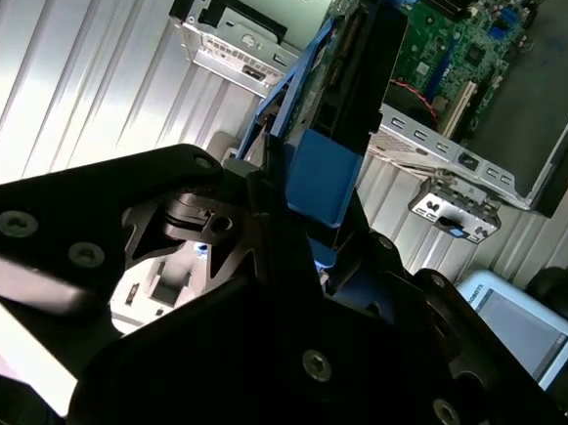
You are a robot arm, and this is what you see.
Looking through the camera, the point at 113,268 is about 6.9 cm away.
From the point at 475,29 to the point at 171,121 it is 37.8 cm.
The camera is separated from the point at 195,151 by 11.5 cm.
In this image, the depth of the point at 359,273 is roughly 11.8 cm.
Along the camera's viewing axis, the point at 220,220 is 11.2 cm out.
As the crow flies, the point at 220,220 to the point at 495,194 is 33.3 cm.
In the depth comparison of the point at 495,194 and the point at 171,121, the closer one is the point at 495,194.
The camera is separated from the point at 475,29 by 46.4 cm.
